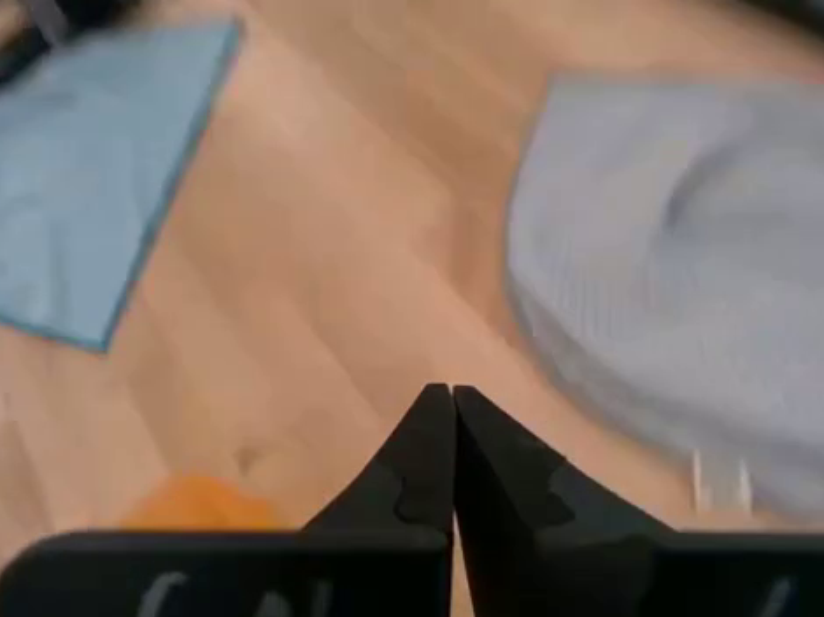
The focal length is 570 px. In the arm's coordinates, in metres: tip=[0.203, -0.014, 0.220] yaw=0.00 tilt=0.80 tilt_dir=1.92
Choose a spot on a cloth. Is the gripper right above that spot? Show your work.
Cloth: pixel (740, 244)
Where the gripper would land: (564, 495)
Offset right in the image ≈ 0.109 m
Offset up in the image ≈ 0.128 m
Image right, in the arm's axes = (cos(yaw), sin(yaw)) = (cos(0.00), sin(0.00)) = (1.000, 0.000)
Image up, in the arm's axes = (-sin(yaw), cos(yaw)) = (0.000, 1.000)
Move = offset right × image right + offset up × image up = 0.109 × (1.000, 0.000) + 0.128 × (0.000, 1.000) = (0.109, 0.128) m
New position = tip + move = (0.203, -0.014) + (0.109, 0.128) = (0.312, 0.114) m
Length of the move = √(0.109² + 0.128²) = 0.168 m
Lined up (within 0.02 m)? 0.168 ≥ 0.02, so no
